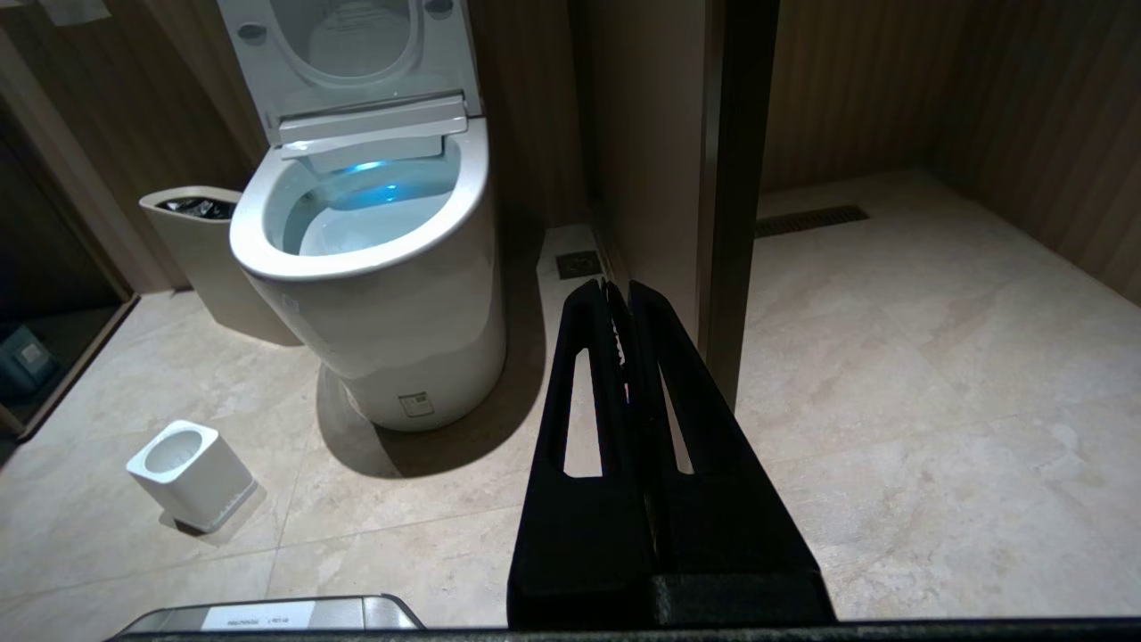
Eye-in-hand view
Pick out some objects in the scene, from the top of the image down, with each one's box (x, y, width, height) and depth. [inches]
white toilet: [219, 0, 286, 431]; 41.9 in
beige trash can: [139, 186, 162, 160]; 44.2 in
metal floor drain: [754, 204, 115, 34]; 53.2 in
metal floor drain: [555, 251, 47, 29]; 53.3 in
white toilet brush holder: [127, 421, 130, 111]; 32.8 in

